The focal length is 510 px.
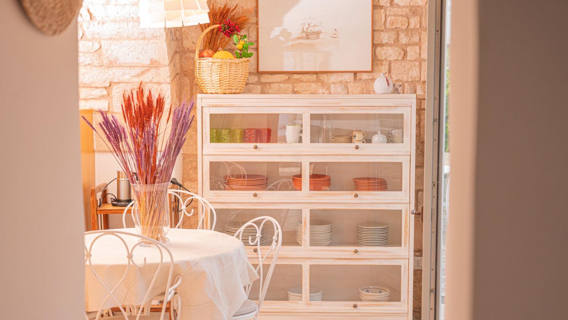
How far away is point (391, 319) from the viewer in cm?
359

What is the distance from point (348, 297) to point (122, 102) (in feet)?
6.85

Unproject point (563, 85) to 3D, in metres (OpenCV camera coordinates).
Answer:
(0.58, -0.15, 1.06)

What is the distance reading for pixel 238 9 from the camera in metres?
3.81

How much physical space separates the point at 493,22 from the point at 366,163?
8.24 ft

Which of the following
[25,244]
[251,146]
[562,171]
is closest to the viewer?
[25,244]

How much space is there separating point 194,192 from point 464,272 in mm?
3008

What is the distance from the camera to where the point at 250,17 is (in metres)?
3.83

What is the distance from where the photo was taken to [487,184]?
42.8 inches

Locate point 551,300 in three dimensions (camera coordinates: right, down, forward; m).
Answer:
(0.56, 0.29, 1.07)

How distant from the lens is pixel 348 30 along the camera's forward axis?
3.82 meters

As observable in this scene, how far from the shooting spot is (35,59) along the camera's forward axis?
0.88m

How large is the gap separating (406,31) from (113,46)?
2111 mm

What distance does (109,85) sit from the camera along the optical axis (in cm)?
349

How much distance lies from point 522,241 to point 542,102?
293mm

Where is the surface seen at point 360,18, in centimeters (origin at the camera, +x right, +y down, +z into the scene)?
(57, -106, 381)

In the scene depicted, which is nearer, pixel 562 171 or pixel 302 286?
pixel 562 171

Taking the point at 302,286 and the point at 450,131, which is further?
the point at 302,286

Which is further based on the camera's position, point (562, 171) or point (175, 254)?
point (175, 254)

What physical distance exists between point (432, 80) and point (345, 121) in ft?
4.97

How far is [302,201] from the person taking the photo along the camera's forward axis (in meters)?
3.57

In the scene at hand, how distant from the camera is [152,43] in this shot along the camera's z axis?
11.1 feet

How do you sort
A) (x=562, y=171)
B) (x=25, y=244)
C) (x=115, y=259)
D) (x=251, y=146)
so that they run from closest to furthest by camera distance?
(x=25, y=244)
(x=562, y=171)
(x=115, y=259)
(x=251, y=146)
